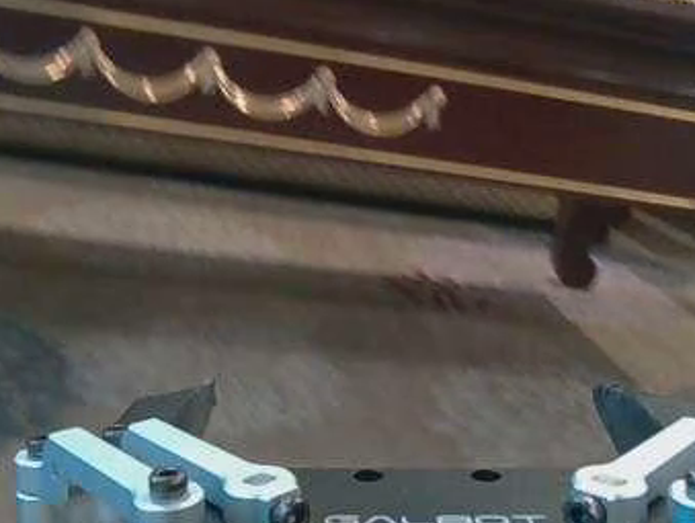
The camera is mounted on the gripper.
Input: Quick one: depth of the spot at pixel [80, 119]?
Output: Maybe 29.3 inches.
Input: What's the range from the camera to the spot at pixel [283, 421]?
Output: Looks like 35.4 inches.
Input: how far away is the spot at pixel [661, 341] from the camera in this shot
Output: Around 54.5 inches.
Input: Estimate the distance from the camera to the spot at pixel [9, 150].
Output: It's about 74.1 inches away.
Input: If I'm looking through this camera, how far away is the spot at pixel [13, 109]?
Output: The camera is 29.0 inches from the spot at pixel [13, 109].
